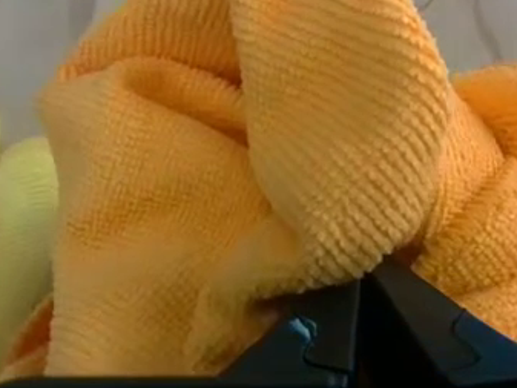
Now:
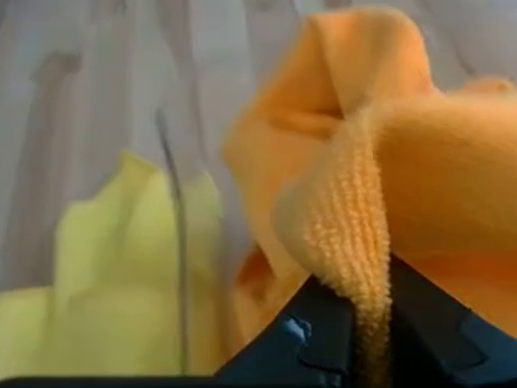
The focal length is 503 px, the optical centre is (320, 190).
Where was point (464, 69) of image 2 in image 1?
[484, 44]
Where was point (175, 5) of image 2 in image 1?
out of view
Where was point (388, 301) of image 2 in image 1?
on the gripper
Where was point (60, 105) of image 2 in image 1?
out of view
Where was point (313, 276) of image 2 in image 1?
on the gripper
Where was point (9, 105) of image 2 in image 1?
out of view
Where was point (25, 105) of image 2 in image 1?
out of view
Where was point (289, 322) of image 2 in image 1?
on the gripper
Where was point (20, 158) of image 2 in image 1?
out of view
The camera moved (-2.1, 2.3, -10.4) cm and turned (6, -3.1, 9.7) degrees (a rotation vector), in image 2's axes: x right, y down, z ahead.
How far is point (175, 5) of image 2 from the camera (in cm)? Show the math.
Same point in image 1: out of view, so can't triangulate
Estimated depth ≈ 42.6 cm
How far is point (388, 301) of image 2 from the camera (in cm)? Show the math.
Same point in image 1: it moves with the camera, so can't triangulate
Estimated depth ≈ 8.1 cm
